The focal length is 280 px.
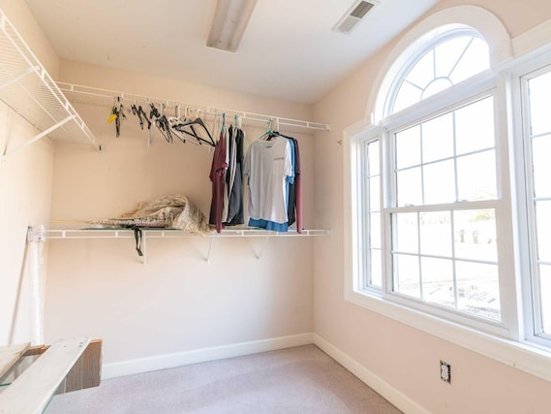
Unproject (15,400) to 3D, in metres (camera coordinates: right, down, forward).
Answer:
(-0.90, 0.67, 0.93)

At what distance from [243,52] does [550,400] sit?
8.78ft

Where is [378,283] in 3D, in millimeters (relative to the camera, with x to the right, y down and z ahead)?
(851, 638, 2324)

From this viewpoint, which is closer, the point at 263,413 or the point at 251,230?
the point at 263,413

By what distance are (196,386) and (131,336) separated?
691mm

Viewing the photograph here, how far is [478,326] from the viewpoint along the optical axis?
1.53 metres

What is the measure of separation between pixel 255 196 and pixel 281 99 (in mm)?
1252

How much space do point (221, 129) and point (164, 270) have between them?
1.34 metres

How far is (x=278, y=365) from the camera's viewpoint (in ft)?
8.11

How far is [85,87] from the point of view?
6.88 feet

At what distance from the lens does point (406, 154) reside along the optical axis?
209cm

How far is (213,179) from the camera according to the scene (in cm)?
228

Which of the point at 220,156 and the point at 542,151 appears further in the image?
the point at 220,156

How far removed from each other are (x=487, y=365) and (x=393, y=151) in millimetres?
1450

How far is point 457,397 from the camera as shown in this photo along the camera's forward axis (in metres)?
1.56

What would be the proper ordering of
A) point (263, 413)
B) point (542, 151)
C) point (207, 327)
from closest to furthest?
point (542, 151), point (263, 413), point (207, 327)

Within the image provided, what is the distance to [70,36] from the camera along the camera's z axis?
1.95 m

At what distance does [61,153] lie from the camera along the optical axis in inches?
85.4

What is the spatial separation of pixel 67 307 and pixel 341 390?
7.29 feet

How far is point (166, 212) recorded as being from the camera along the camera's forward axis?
2.13 meters

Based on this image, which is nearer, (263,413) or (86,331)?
(263,413)

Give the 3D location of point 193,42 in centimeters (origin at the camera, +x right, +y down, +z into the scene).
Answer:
(-62, -123, 205)

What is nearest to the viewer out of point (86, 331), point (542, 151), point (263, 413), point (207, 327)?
point (542, 151)
